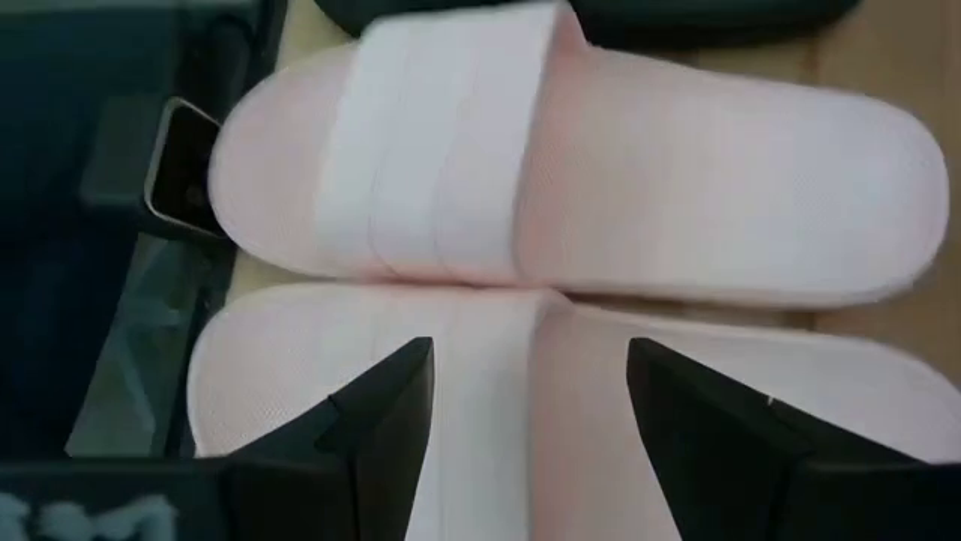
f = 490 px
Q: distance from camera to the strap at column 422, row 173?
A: 15.1cm.
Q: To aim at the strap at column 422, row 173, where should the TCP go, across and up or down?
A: Left 2.9cm, up 3.2cm.
